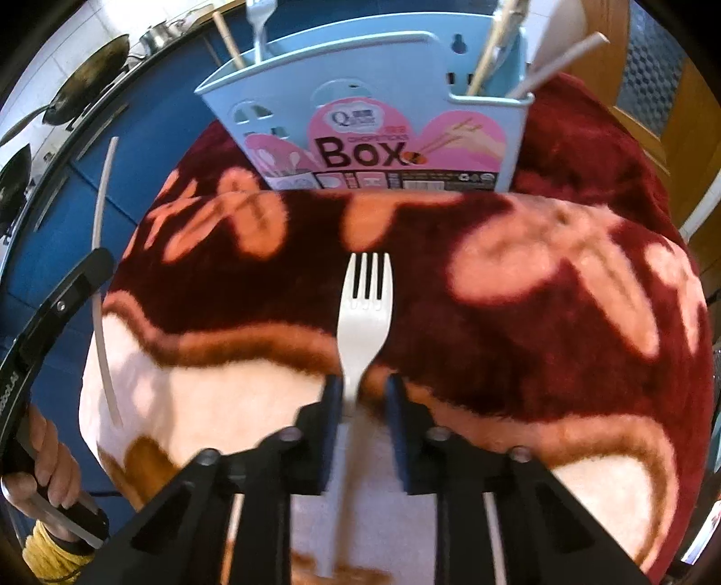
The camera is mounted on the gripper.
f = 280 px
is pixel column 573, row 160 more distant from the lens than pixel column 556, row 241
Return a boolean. true
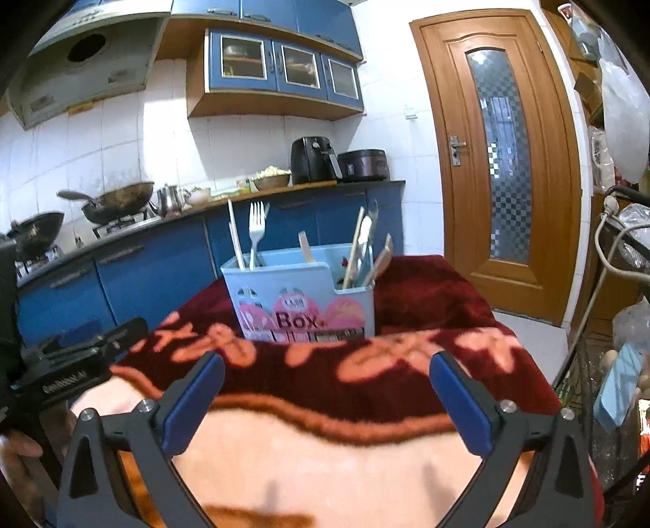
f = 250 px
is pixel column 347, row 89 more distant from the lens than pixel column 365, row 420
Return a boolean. true
